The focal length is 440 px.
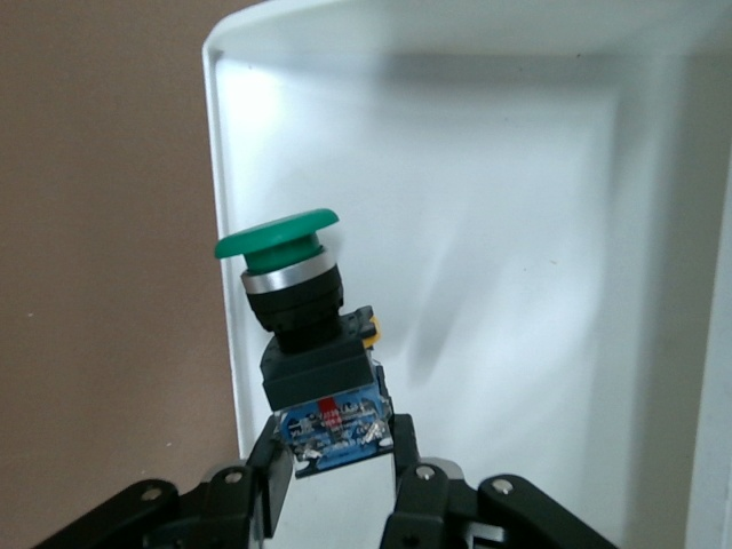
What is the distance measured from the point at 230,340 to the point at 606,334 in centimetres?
21.8

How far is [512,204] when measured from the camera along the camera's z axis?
24.1 cm

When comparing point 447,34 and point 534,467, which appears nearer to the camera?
point 447,34

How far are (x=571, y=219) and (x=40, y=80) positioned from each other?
0.28 meters

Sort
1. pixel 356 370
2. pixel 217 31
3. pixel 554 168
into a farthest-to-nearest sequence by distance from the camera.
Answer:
1. pixel 554 168
2. pixel 217 31
3. pixel 356 370

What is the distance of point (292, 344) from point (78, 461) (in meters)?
0.21

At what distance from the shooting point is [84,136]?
22.6cm

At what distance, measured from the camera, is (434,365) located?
10.20 inches

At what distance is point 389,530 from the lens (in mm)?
88

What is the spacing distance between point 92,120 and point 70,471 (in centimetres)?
20.1

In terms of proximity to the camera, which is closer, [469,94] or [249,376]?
[469,94]

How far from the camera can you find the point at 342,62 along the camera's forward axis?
22.4 cm

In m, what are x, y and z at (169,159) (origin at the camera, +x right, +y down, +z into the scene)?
(-0.106, -0.062, 0.234)

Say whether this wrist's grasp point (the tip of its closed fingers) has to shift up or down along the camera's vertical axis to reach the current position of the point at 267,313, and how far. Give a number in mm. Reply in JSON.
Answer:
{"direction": "up", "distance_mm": 48}

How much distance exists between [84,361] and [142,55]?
169mm

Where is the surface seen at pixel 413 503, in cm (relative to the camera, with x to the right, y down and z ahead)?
(1.0, 5.2, 10.1)

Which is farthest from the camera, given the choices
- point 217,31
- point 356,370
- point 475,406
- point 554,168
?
point 475,406

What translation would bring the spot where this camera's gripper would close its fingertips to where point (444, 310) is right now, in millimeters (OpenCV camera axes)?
(54, -40, 88)

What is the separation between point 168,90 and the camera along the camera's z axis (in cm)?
22.7

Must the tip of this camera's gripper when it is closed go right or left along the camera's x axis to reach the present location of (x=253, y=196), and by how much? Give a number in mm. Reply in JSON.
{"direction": "left", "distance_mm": 50}

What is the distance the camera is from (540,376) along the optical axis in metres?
0.26

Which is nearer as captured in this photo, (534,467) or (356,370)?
(356,370)

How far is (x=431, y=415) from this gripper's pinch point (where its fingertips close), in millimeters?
116

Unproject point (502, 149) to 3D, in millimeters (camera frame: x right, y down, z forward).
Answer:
(71, -68, 235)

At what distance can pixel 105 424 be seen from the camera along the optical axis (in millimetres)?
256

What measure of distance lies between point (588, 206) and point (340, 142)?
140 millimetres

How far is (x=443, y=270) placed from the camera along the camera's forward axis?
0.25m
